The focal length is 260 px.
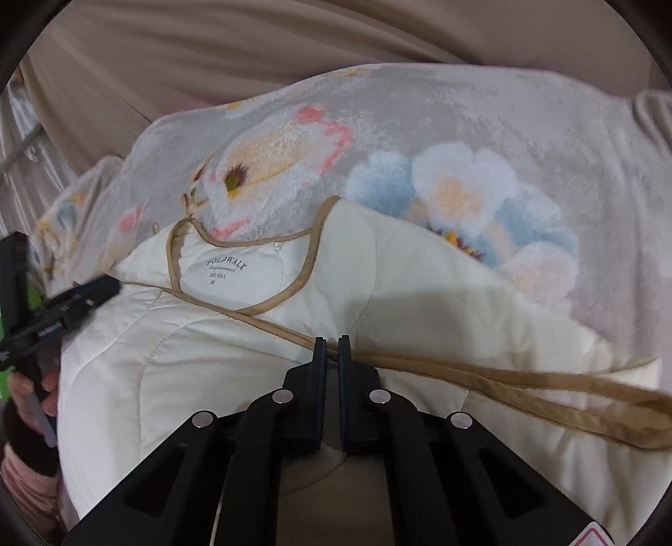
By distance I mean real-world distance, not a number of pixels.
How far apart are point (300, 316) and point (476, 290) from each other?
92 millimetres

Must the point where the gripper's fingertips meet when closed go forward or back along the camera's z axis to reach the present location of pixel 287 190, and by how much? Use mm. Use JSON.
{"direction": "forward", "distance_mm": 73}

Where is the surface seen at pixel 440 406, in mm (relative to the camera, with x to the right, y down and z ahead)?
(45, 54, 93)

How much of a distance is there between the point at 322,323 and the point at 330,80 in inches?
11.81

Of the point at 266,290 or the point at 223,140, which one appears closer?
the point at 266,290

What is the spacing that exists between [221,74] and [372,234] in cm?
39.1

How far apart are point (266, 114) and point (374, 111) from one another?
0.155m

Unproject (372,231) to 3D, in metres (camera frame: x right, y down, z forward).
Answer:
(0.021, -0.025, 0.136)

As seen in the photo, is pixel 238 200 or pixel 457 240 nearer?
pixel 457 240

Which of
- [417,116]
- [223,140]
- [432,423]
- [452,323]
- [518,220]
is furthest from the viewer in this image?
[223,140]

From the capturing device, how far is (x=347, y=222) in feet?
0.471

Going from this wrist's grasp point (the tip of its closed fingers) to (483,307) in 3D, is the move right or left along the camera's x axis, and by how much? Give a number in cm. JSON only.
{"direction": "right", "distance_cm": 6.8}

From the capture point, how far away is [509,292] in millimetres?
106

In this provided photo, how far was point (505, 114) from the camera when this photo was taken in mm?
162

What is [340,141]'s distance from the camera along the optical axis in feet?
0.641

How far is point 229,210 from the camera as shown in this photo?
0.231 m

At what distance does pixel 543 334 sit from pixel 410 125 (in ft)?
0.594

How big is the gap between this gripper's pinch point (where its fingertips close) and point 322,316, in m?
0.019

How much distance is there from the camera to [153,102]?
12.97 inches

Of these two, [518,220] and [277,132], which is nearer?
[518,220]

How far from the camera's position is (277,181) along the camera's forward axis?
21.1cm

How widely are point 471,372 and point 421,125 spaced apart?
18.6cm

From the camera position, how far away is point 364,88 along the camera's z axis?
8.72 inches

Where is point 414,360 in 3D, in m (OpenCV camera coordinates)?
(0.036, 0.036, 0.108)

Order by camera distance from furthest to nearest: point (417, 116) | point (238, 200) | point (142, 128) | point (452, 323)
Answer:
point (142, 128)
point (238, 200)
point (417, 116)
point (452, 323)

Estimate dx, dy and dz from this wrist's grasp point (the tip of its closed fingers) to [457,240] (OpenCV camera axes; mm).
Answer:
(73, -60, 12)

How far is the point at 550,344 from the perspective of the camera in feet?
0.304
